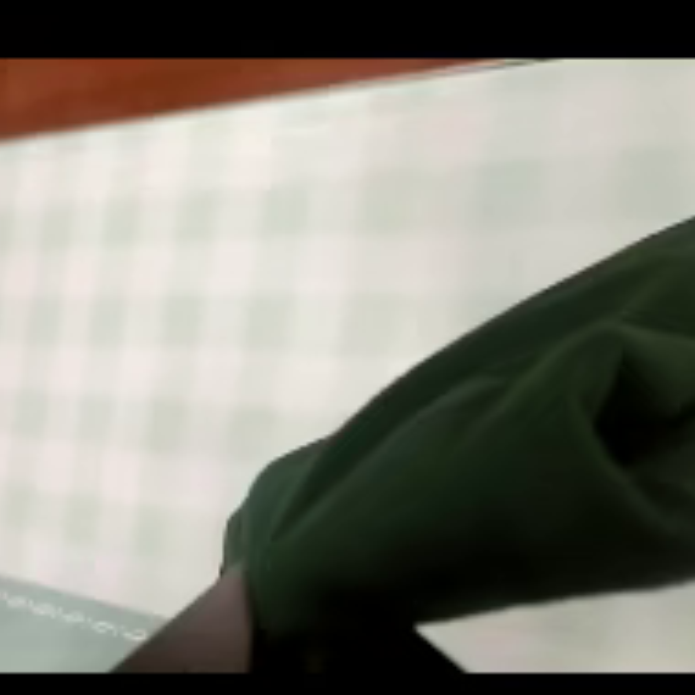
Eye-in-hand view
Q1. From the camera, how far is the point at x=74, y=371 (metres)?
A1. approximately 0.668 m

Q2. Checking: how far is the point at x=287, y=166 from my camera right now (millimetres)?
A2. approximately 587 mm

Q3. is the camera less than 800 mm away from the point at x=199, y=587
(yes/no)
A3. yes

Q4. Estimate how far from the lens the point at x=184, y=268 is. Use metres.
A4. approximately 0.623 m

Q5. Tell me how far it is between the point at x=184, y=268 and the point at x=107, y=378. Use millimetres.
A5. approximately 110 mm

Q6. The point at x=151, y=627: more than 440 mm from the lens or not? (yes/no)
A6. yes

